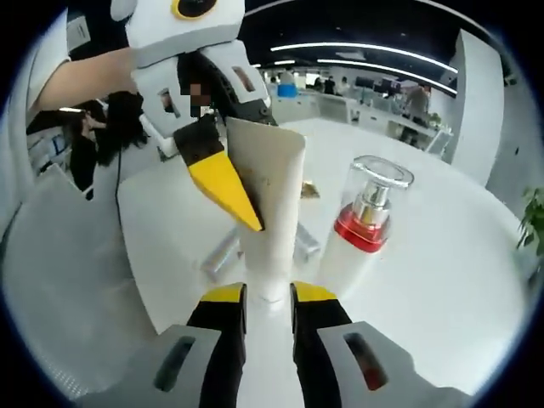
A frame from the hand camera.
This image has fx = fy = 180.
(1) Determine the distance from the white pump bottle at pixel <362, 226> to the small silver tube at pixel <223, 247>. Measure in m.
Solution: About 0.172 meters.
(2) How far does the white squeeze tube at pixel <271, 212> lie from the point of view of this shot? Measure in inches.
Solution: About 3.7 inches.
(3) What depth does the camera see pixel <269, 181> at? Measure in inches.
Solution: About 3.4 inches.
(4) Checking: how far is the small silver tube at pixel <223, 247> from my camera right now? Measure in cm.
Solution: About 22.1 centimeters.
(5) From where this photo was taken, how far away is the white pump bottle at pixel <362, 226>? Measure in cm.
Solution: About 10.2 centimeters.
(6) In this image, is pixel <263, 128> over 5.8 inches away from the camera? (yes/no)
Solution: No.
